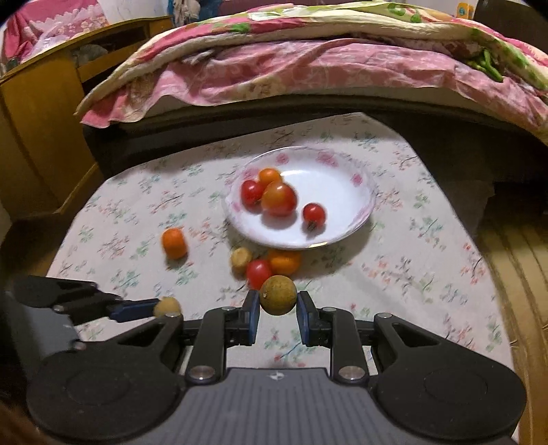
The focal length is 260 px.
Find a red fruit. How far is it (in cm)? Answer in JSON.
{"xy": [252, 190], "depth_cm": 31.3}
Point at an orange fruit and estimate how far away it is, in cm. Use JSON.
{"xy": [267, 175], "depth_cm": 32.4}
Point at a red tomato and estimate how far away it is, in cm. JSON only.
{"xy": [257, 272], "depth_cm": 25.1}
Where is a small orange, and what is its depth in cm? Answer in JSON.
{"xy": [174, 244], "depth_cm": 27.9}
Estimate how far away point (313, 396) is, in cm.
4.9
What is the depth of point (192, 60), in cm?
33.2
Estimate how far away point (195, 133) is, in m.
0.427
